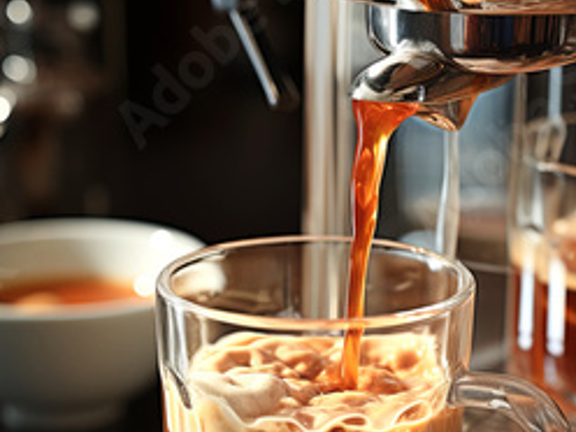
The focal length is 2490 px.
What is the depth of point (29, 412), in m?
0.721
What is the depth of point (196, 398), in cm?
54.7
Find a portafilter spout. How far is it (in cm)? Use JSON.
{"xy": [463, 56], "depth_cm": 52.0}
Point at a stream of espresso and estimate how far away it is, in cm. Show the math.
Position in the image: (365, 210)
Edge pixels: (347, 389), (377, 101)
Size in pixels = √((377 − 347)² + (389 − 101)²) = 290 px
Real size ≈ 6.4 cm
Depth = focal length × real size / size in pixels = 2490 × 6.4 / 290 = 55.0 cm
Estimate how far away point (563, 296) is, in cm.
66.0
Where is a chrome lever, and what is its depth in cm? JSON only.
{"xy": [252, 19], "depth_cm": 64.7}
